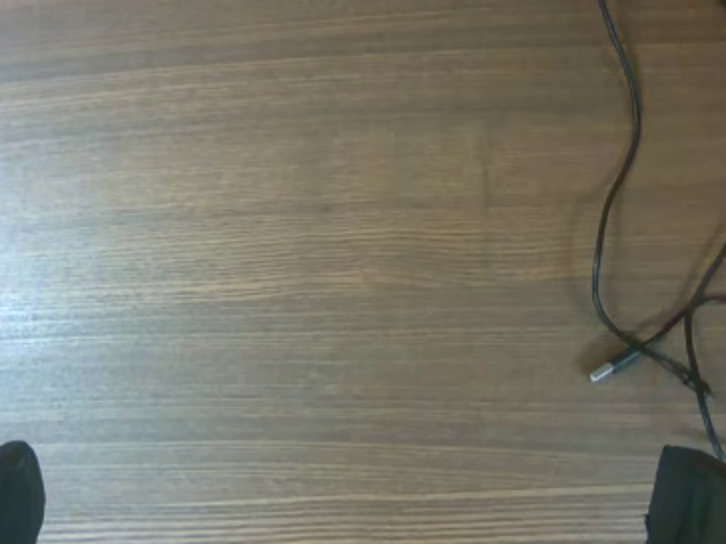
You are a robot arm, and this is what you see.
The actual distance between the spot at (78,212) and the spot at (449,317) is close to twenty-four centimetres.
The spot at (559,158) has a depth from the camera of thirty-nine centimetres.
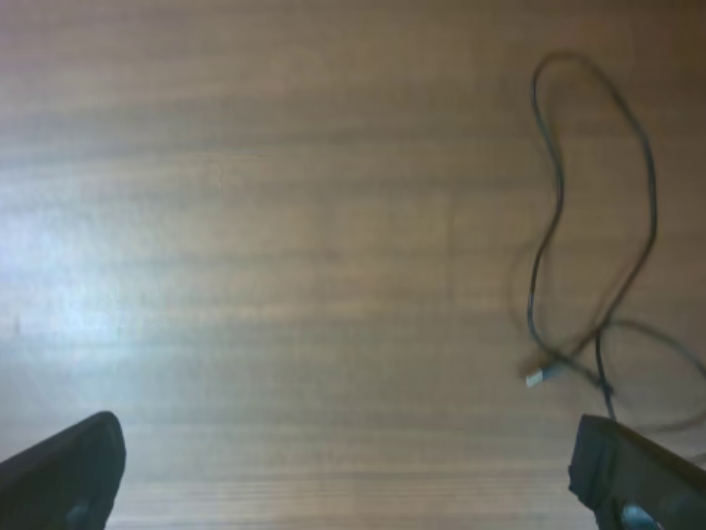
The actual distance between the spot at (403,96) and the spot at (449,284) is close to seventeen centimetres.
The spot at (403,96) has a depth from the camera of forty-two centimetres.
